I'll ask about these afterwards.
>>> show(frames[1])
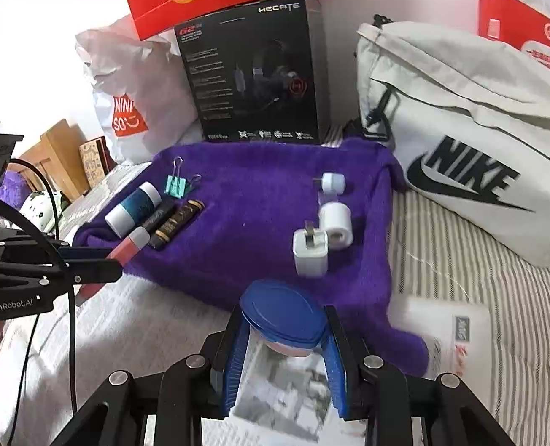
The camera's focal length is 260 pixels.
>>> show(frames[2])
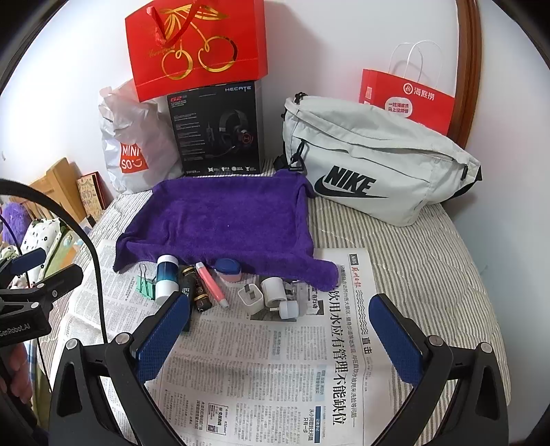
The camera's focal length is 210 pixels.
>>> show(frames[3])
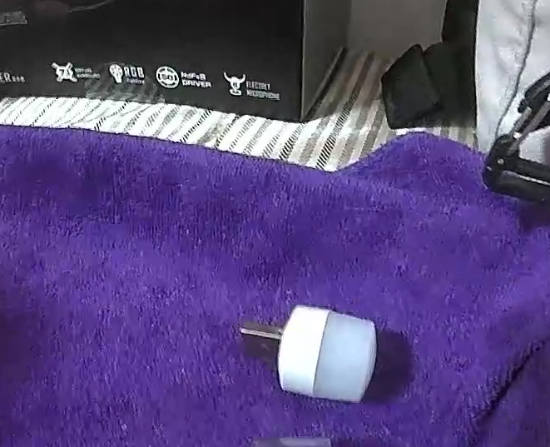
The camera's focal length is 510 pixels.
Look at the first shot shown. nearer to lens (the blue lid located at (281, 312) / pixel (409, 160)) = The blue lid located at (281, 312)
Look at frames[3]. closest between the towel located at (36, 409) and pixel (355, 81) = The towel located at (36, 409)
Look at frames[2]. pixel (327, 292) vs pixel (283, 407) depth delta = 4 inches
